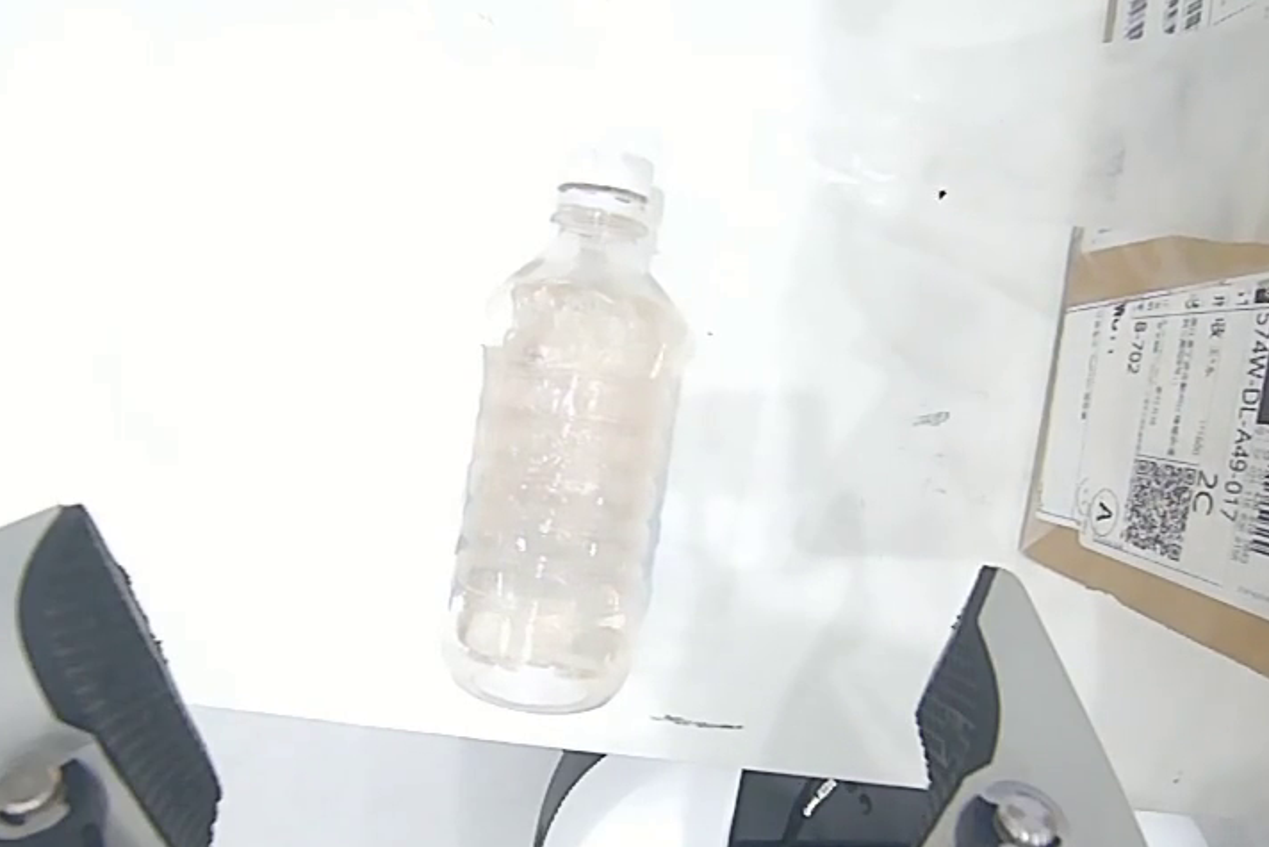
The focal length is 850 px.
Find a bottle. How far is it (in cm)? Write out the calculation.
Pixel: (581, 339)
Edges: (478, 419), (669, 444)
Size in pixels = √((669 − 478)² + (444 − 419)²) = 193 px
Real size ≈ 6.3 cm
Depth = focal length × real size ÷ size in pixels = 850 × 6.3 ÷ 193 = 27.7 cm
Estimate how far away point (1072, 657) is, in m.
0.33
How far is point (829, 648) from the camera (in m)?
0.33
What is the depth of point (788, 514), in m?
0.32
